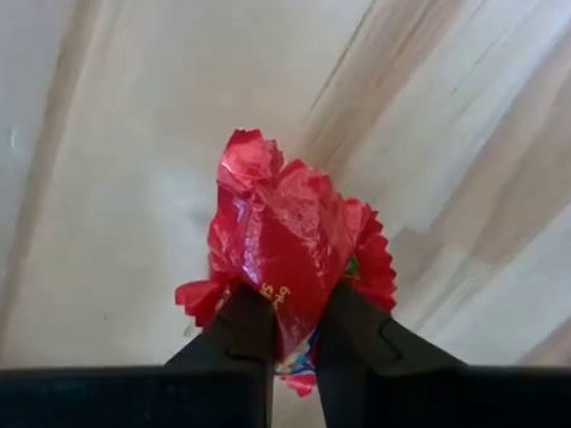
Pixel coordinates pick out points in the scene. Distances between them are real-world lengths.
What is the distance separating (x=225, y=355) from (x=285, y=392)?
4.47 inches

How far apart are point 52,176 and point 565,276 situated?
0.17 m

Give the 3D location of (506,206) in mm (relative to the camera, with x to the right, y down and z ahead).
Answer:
(66, -2, 125)

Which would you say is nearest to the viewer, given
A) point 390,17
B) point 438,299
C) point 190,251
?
point 390,17

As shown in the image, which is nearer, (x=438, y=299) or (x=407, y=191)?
(x=407, y=191)

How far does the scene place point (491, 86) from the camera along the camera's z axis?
10.3cm

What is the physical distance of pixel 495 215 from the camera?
5.00 inches

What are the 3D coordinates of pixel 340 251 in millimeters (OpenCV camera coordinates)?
(12, 8, 88)

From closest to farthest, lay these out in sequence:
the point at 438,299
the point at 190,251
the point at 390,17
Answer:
1. the point at 390,17
2. the point at 190,251
3. the point at 438,299

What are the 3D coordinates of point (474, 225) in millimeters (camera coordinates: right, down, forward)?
(58, 3, 127)

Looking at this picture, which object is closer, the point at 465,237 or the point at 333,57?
the point at 333,57

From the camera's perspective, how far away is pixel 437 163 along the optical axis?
4.45 inches

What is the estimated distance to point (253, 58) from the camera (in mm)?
90

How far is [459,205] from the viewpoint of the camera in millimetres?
123

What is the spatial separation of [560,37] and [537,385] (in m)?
0.10

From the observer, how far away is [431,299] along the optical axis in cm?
14.3

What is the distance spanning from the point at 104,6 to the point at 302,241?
64 millimetres

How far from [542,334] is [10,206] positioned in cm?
19.2

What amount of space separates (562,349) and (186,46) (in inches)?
7.30

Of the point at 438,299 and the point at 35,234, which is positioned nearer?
the point at 35,234

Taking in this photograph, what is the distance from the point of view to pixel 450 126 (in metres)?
0.11

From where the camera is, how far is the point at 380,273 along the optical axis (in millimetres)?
103

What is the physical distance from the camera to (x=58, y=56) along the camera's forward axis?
83mm
